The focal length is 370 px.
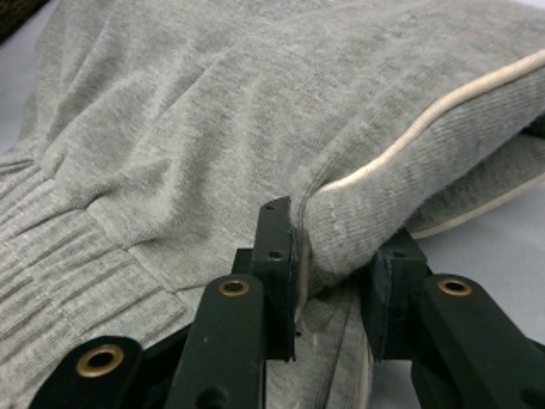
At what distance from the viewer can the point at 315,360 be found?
0.09m

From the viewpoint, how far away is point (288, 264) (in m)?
0.07

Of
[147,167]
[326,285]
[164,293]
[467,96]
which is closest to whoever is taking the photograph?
[467,96]

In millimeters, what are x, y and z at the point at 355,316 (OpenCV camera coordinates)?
(20, 27, 89)

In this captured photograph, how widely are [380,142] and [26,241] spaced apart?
0.559 ft

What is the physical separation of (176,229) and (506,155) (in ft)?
0.36

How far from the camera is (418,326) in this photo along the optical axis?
0.07 metres

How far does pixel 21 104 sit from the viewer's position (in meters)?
0.26

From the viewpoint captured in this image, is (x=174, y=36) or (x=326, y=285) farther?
(x=174, y=36)

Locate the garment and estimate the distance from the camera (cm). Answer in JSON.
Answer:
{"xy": [271, 109], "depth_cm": 12.3}

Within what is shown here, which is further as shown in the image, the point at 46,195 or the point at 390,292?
the point at 46,195

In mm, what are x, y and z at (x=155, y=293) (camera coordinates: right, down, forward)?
(-41, 31, 132)

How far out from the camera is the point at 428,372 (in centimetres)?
6.6

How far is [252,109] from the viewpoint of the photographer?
13.3cm

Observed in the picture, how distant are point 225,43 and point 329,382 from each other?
13.4 centimetres

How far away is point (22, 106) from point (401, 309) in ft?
0.92

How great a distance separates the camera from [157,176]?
0.16m

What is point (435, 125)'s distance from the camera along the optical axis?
71mm
